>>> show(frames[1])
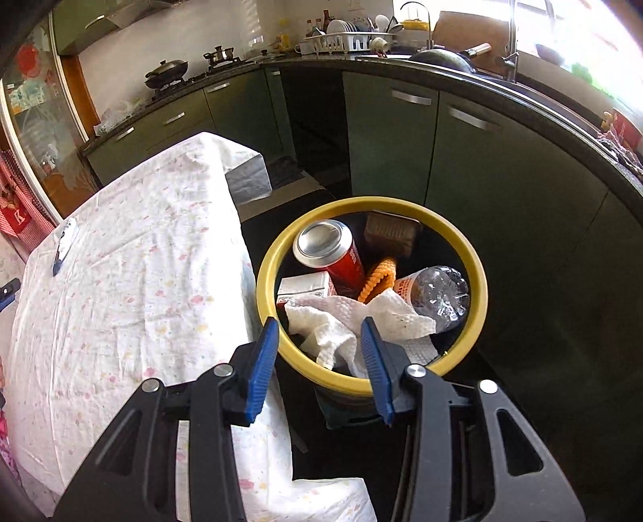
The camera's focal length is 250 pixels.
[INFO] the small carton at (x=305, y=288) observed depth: 24 centimetres
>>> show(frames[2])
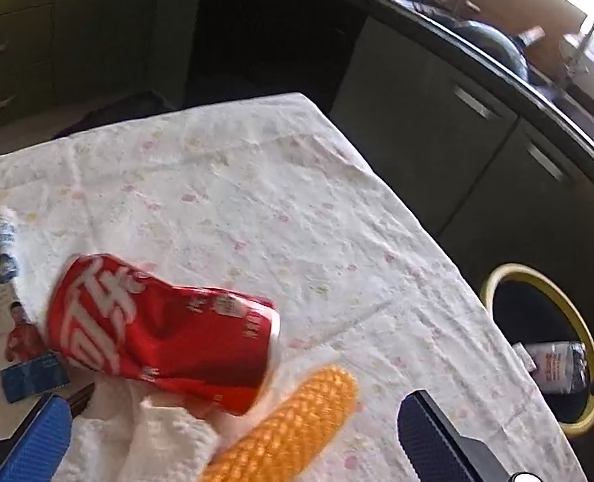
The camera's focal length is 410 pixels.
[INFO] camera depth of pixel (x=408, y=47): 80 centimetres
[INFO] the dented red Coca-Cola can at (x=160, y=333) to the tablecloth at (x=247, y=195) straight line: 19 centimetres
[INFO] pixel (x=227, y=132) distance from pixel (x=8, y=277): 23 centimetres
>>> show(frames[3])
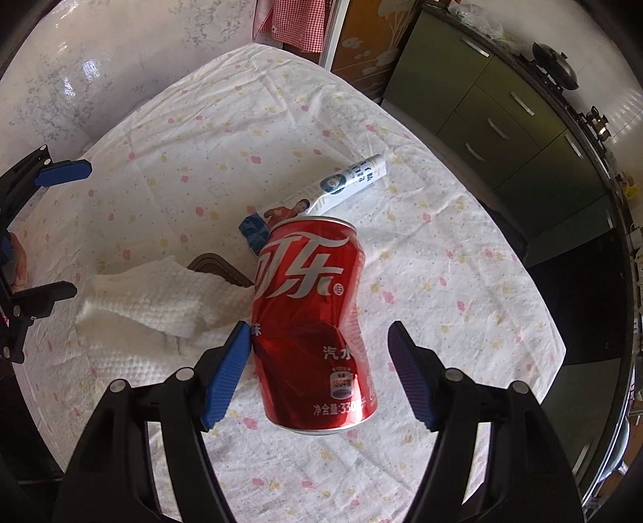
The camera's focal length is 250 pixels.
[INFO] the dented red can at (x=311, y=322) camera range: 11 centimetres
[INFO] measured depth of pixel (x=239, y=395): 15 centimetres
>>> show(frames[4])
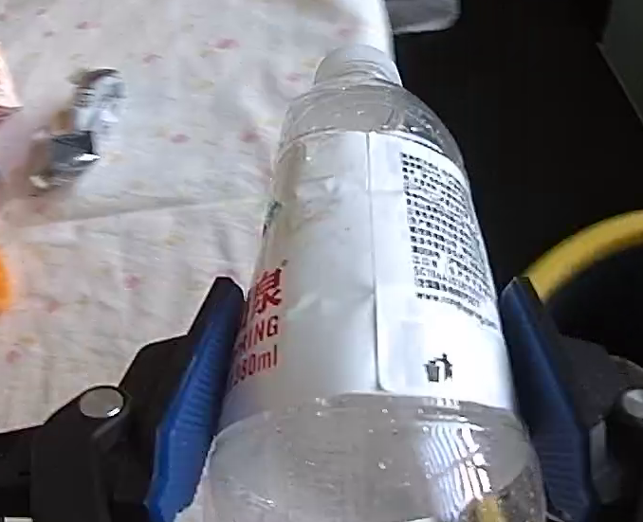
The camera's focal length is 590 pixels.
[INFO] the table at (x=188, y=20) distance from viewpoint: 34 centimetres
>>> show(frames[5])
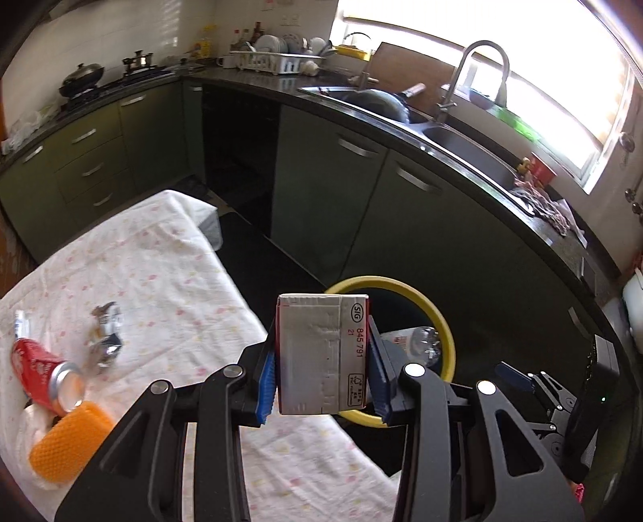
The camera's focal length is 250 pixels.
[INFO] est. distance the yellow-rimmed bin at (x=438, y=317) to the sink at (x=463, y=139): 73 centimetres
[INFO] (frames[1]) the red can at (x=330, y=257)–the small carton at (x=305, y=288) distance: 4 centimetres
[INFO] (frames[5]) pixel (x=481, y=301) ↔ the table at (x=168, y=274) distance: 72 centimetres
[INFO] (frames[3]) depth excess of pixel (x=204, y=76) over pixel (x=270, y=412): 12 centimetres
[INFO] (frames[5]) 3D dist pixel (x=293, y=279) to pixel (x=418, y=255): 60 centimetres
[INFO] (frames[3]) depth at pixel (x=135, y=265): 16 centimetres
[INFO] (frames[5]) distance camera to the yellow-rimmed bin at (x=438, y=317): 36 centimetres
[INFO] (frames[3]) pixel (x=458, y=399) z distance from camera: 6 centimetres
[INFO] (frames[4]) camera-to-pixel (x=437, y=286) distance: 10 centimetres
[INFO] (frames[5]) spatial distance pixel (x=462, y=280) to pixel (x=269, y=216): 83 centimetres
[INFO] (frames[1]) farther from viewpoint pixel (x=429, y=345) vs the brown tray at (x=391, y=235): the brown tray at (x=391, y=235)
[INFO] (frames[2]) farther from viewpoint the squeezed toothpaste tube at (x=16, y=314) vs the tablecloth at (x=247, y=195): the tablecloth
